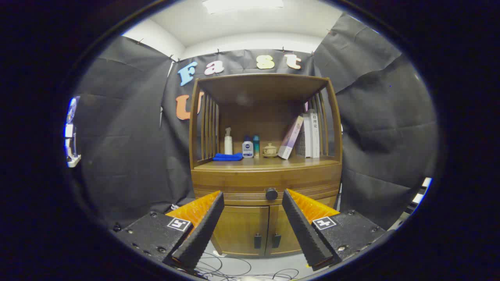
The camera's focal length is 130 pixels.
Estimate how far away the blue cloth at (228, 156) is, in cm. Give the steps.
Actual size ~ 14.0 cm
Opposite edges: (214, 157), (242, 156)
Apparent size = sqrt((242 - 214)**2 + (157 - 156)**2) = 28 px
Depth = focal length * actual size / apparent size = 130 * 14.0 / 28 = 65.0 cm
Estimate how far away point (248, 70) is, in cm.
107.0
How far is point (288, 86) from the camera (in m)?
0.492
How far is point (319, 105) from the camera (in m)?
0.554
